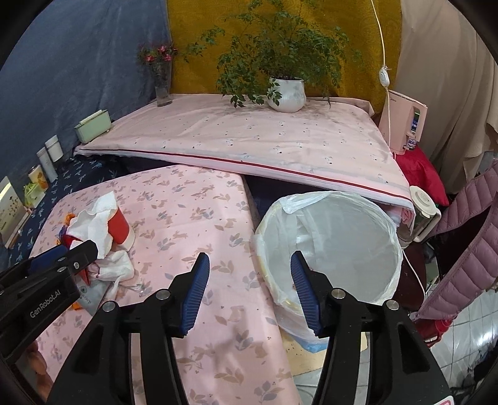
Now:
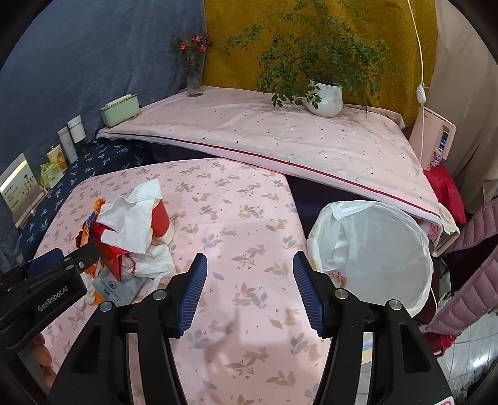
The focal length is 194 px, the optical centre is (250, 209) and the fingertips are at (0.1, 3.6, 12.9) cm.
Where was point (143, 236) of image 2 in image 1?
[102, 244]
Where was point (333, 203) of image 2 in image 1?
[284, 197]
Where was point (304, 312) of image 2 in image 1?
[253, 309]
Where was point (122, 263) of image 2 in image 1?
[88, 269]
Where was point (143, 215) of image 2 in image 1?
[101, 225]
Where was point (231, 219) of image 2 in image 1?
[183, 222]
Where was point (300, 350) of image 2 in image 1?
[245, 347]
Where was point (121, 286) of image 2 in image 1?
[90, 290]
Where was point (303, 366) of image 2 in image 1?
[249, 363]
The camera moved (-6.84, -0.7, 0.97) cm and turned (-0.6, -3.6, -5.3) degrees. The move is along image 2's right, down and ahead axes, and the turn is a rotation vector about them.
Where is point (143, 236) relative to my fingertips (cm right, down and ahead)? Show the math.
Same point in image 1: (102, 244)
Lens distortion: too large to triangulate
Depth by eye ≈ 22.6 cm
Right of the camera ≈ -14.1 cm
Down from the camera ≈ 3.6 cm
Offset = (right, down, depth) - fingertips = (-14.1, 3.6, 22.6) - (0.1, 3.6, 12.9) = (-14.2, 0.0, 9.7) cm
Between the fingers? no
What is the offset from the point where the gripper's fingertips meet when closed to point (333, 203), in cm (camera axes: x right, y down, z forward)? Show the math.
Same point in image 1: (284, 197)
Lens distortion: too large to triangulate
Depth by eye ≈ 32.9 cm
Right of the camera ≈ 15.2 cm
Down from the camera ≈ -1.1 cm
Offset = (right, down, depth) - fingertips = (15.2, -1.1, 32.9) - (0.1, 3.6, 12.9) = (15.1, -4.7, 20.0) cm
Between the fingers? no
